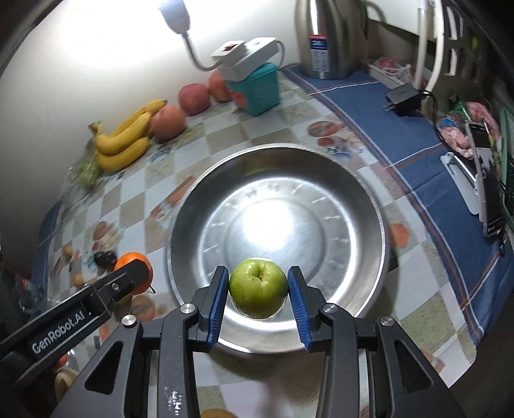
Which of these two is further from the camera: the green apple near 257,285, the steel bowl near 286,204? the steel bowl
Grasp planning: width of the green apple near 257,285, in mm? approximately 34 millimeters
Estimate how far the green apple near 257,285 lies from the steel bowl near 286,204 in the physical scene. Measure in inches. approximately 6 inches
